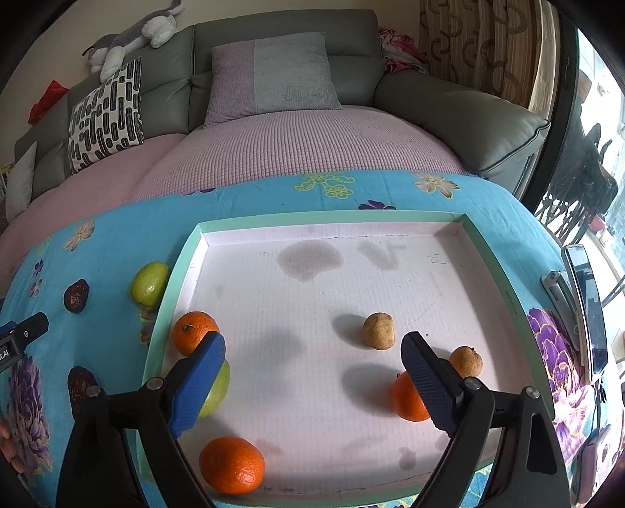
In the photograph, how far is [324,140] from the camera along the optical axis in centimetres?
41.0

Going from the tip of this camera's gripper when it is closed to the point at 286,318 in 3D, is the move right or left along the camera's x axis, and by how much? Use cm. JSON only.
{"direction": "left", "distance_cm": 2.1}

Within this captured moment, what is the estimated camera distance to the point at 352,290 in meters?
0.199

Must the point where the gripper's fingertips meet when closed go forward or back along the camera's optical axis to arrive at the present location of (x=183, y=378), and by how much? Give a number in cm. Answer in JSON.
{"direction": "back", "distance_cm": 5.7}

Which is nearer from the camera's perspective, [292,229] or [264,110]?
[292,229]

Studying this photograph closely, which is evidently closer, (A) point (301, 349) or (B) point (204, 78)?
(A) point (301, 349)

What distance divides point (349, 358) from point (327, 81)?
73.3cm

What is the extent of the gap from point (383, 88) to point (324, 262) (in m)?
0.830

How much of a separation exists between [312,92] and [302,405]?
71.9 centimetres

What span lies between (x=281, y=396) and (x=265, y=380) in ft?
0.054

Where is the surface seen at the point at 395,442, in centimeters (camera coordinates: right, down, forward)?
(5.4, 11.2, 11.9)

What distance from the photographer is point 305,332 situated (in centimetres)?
17.5

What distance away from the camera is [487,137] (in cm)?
35.0

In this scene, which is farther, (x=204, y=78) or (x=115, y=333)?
(x=204, y=78)

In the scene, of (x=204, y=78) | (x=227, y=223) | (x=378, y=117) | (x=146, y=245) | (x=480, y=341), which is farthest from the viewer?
(x=204, y=78)

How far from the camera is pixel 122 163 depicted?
487 millimetres

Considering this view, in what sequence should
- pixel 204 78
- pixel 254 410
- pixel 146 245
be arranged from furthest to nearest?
pixel 204 78 > pixel 146 245 > pixel 254 410

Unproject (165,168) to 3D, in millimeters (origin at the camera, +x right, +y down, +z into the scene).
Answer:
(-305, -210, 403)

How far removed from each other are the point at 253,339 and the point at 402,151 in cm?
41.7

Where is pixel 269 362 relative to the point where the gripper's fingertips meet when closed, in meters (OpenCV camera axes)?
(-0.031, 0.030, 0.031)

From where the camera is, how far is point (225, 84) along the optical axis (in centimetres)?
52.2

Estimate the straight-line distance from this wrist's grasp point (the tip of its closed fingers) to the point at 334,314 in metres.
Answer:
0.058

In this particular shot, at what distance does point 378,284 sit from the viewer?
20.2 centimetres

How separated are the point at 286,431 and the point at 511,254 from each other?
0.306 meters

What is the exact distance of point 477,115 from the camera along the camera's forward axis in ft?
1.193

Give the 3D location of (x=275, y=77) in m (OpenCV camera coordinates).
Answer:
(-0.102, -0.546, 0.520)

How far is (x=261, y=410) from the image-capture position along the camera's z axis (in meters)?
0.137
